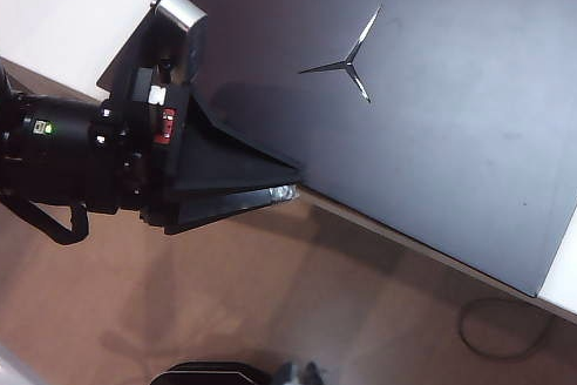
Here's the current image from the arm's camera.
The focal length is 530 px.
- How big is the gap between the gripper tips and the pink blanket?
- I can't answer that: there isn't a pink blanket in the photo.
- Find a silver Y-shaped emblem and give the pixel.
- (350,63)
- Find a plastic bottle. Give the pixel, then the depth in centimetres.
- I don't see the plastic bottle anywhere in the frame.
